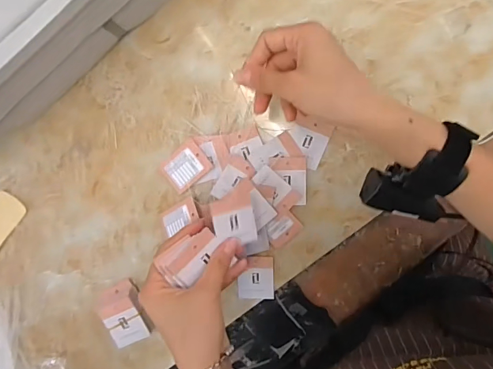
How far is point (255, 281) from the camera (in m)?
0.439
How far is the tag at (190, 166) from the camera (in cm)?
42.9
